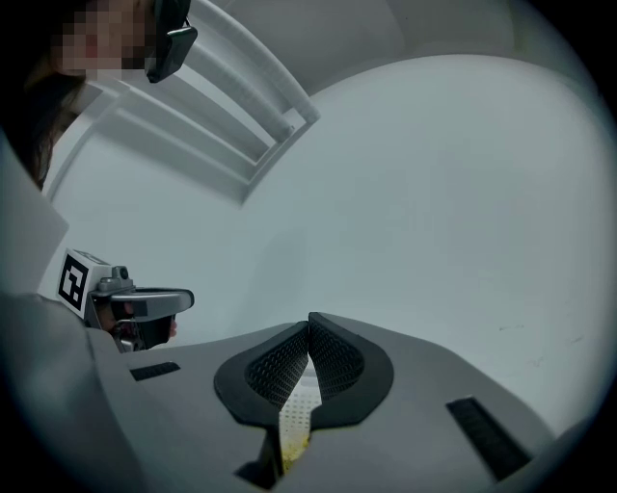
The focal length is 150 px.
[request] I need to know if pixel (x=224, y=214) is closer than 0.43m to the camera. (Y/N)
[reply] N
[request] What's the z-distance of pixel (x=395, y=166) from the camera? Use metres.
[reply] About 0.347m from the camera.
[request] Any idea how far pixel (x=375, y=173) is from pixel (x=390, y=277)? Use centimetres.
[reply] About 29.6cm.
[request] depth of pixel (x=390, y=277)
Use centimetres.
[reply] The depth is 28.4cm.
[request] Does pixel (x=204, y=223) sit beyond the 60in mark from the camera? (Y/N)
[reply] N
